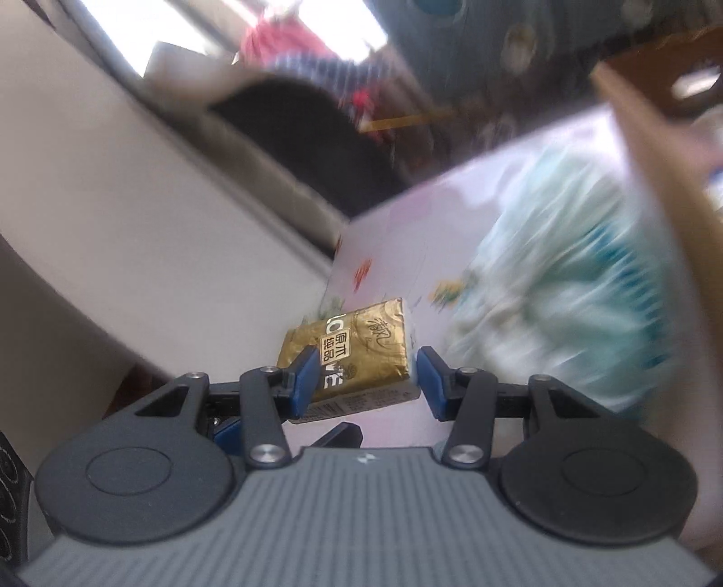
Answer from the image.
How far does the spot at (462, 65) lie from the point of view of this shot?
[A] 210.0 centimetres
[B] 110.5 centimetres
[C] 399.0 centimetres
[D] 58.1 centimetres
B
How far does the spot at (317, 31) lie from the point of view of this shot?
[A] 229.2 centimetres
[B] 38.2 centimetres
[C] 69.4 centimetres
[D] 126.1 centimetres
D
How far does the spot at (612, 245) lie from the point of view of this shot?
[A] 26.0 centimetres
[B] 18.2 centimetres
B
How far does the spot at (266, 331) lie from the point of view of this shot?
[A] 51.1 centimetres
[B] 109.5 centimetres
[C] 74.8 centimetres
A
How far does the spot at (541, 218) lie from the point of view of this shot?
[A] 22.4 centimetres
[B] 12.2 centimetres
A
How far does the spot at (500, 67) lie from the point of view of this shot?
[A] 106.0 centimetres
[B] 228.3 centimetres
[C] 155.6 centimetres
A
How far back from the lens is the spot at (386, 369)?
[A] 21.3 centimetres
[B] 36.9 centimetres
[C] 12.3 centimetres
C
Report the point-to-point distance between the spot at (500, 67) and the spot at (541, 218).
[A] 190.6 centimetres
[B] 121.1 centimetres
B
